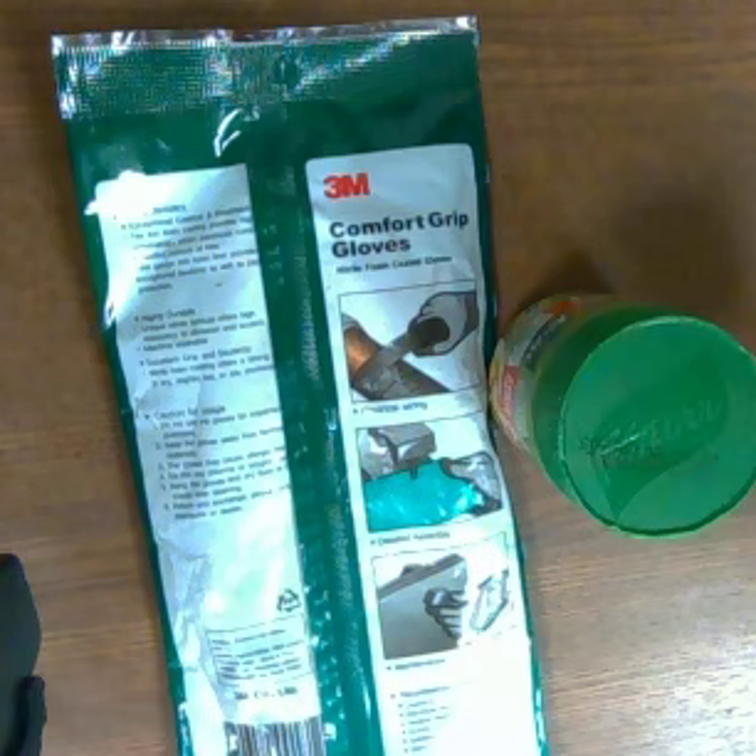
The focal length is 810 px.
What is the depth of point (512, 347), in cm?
27.4
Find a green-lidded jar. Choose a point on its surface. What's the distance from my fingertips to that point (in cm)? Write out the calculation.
Where the fingertips would meet: at (435, 596), depth: about 9.5 cm
Green-lidded jar: at (631, 396), depth: about 22.5 cm
Forward = object depth - fingertip depth = 22.5 - 9.5 = 13.0 cm
Right of the fingertips: about 5.4 cm
Down from the fingertips: about -1.0 cm
Total distance = sqrt(forward^2 + right^2 + down^2) = sqrt(13.0^2 + 5.4^2 + (-1.0)^2) = 14.1 cm
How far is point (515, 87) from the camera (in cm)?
29.5
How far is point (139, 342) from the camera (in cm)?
26.9
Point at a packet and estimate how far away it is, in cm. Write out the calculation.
Pixel: (280, 147)
Edges: (123, 412), (482, 377)
Size in pixels = sqrt((482 - 123)^2 + (412 - 377)^2) = 361 px
Real size: about 12.4 cm
Distance = focal length * real size / size in pixels = 810 * 12.4 / 361 = 27.8 cm
